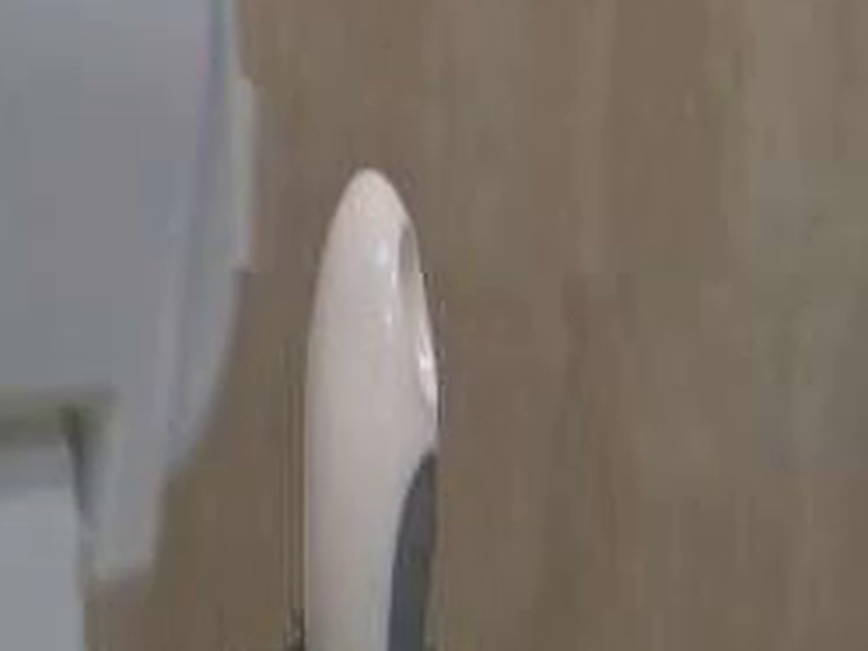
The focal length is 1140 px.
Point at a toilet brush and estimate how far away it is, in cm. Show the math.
Position in the image: (369, 505)
Opposite edges: (305, 500), (434, 505)
Size in the image = √((434 - 305)² + (505 - 500)²) = 129 px
Physical size ≈ 2.1 cm
Depth = focal length · physical size / size in the image = 1140 · 2.1 / 129 = 18.6 cm
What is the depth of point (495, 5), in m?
0.576
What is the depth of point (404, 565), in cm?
18.2
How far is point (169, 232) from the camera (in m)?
0.283
